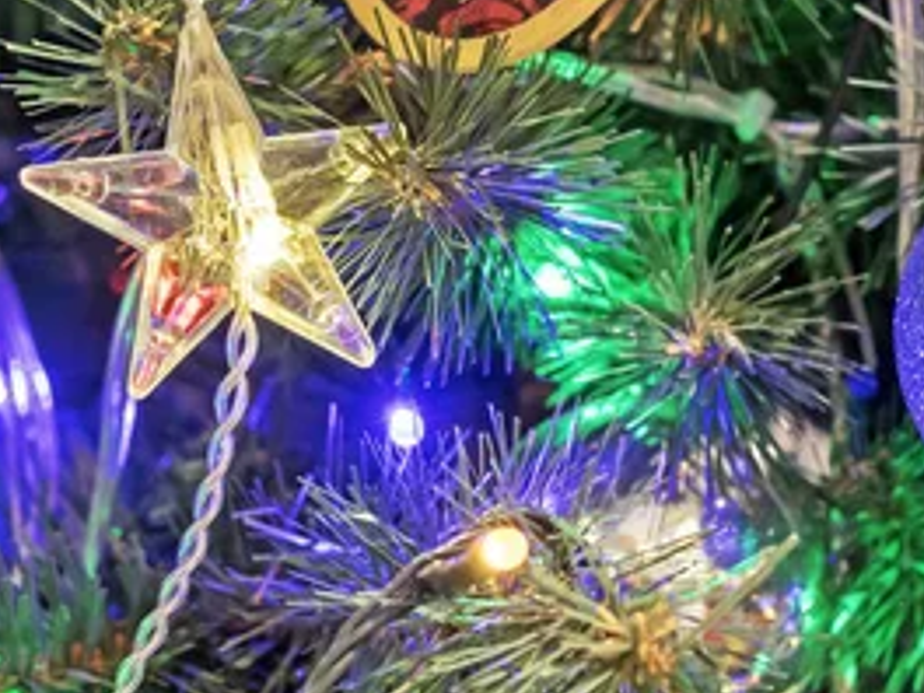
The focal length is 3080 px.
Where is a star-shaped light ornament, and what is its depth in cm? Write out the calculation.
Location: (222, 218)
Edges: (180, 29), (358, 365)
Span in pixels = √((358 − 180)² + (365 − 29)²) = 380 px
Actual span ≈ 5.8 cm
Distance = focal length × actual span ÷ span in pixels = 3080 × 5.8 ÷ 380 = 47.0 cm
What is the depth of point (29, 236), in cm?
59.3
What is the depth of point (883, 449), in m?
0.509
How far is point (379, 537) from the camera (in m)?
0.480
